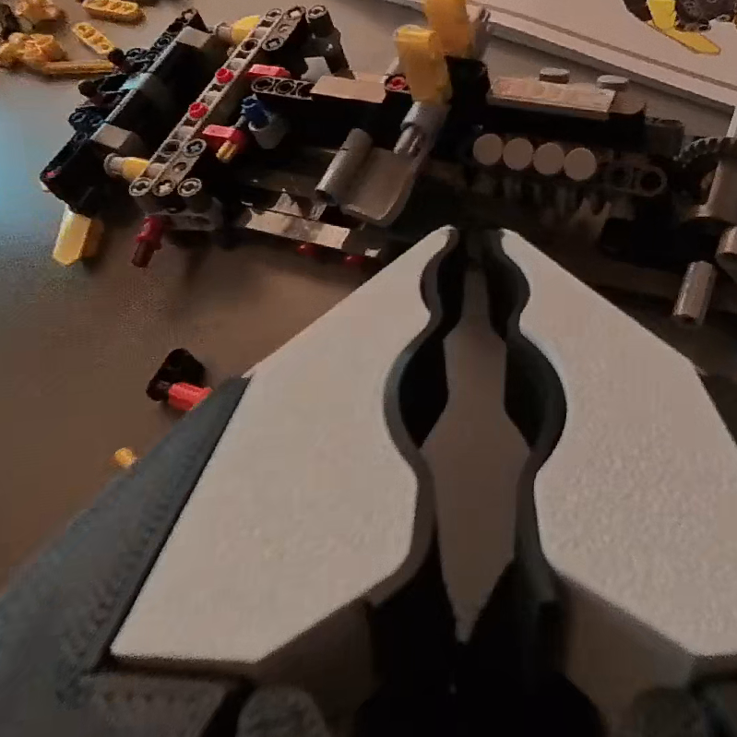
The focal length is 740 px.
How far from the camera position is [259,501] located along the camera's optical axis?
0.083 meters

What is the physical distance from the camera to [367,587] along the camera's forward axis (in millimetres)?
72

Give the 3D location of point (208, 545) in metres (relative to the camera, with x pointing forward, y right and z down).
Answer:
(0.079, -0.015, 0.017)

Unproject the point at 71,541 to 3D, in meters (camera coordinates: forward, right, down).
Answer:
(0.081, -0.028, 0.017)

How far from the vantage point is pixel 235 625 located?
7.1cm

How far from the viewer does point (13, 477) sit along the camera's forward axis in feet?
0.740

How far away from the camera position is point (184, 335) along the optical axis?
9.16 inches

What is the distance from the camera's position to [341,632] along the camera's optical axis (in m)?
0.070

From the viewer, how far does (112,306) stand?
248mm

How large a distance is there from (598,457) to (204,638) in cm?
4.4

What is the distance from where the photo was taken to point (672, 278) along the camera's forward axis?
17.9cm

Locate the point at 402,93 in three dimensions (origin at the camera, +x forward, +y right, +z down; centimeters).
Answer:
(19.5, 1.1, -7.4)

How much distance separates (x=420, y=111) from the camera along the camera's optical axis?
0.585 ft
